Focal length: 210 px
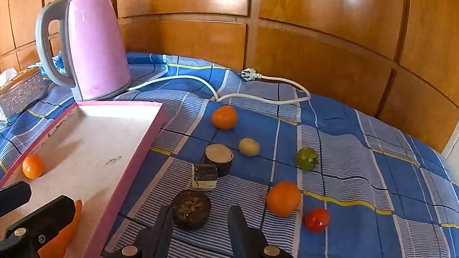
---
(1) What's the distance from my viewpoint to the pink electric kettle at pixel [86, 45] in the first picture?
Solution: around 31.5 cm
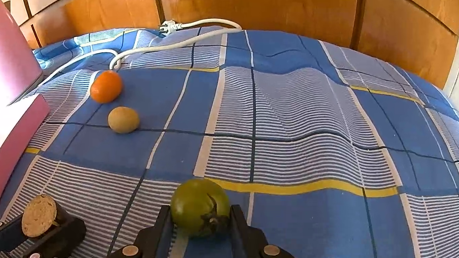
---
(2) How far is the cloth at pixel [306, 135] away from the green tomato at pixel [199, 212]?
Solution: around 11.2 cm
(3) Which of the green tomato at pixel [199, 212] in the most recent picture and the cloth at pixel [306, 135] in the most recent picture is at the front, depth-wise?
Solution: the green tomato
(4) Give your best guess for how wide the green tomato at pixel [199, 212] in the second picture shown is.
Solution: around 3.2 cm
